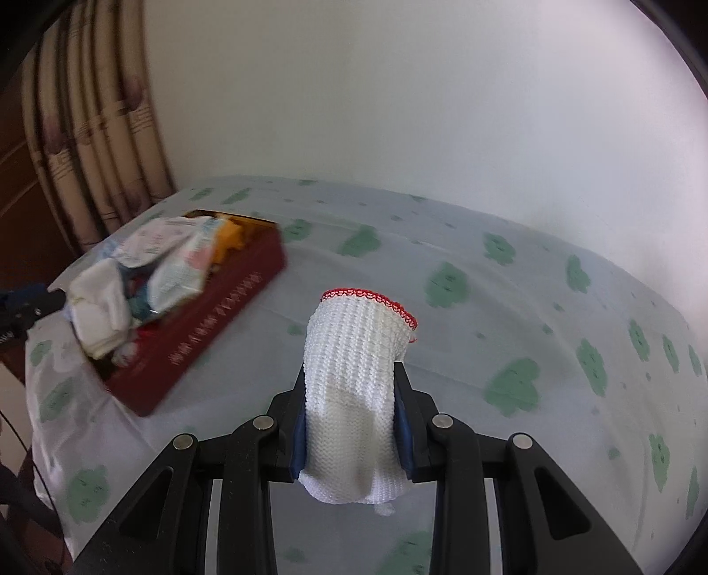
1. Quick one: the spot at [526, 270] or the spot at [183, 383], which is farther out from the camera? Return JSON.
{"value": "spot at [526, 270]"}
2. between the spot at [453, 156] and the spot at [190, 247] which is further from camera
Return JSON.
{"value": "spot at [453, 156]"}
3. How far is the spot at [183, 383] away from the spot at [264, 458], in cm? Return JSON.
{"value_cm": 17.8}
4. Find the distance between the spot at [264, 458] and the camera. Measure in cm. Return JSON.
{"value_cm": 6.4}
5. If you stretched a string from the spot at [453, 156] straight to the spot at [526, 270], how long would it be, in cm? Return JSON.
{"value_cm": 19.6}
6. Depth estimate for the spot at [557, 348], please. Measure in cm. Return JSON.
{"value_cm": 20.7}
